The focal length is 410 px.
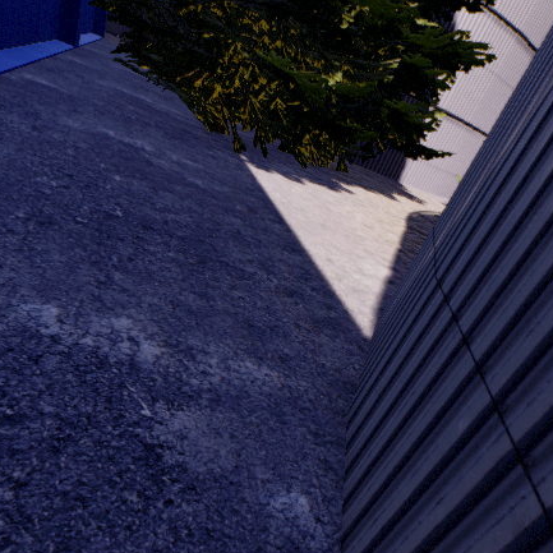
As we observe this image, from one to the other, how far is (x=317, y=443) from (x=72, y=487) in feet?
3.83

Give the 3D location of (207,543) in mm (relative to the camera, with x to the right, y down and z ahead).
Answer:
(-254, 986, 1396)

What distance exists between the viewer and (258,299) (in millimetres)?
3283

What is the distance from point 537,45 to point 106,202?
18.5m

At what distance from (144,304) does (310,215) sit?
418 cm

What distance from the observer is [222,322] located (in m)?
2.78

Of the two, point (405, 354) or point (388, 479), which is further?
point (405, 354)

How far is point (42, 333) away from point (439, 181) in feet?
59.2

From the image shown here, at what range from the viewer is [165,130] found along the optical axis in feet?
25.7

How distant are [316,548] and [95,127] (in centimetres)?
623

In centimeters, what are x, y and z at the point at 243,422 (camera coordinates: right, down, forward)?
(-17, 75, 201)

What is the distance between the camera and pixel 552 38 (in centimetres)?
247

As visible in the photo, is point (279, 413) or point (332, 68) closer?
point (279, 413)

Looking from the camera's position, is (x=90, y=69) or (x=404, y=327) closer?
(x=404, y=327)

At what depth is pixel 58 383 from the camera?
5.95 feet

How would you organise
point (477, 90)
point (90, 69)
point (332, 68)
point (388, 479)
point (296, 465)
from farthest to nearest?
1. point (477, 90)
2. point (90, 69)
3. point (332, 68)
4. point (296, 465)
5. point (388, 479)

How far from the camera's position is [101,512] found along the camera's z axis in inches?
53.8

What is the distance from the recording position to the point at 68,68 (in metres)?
9.82

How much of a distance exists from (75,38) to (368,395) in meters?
15.4

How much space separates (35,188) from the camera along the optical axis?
3572mm

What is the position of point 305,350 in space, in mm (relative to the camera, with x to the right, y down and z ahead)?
(210, 539, 2854)

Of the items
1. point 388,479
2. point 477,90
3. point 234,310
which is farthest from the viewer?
point 477,90

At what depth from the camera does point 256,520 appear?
155 centimetres
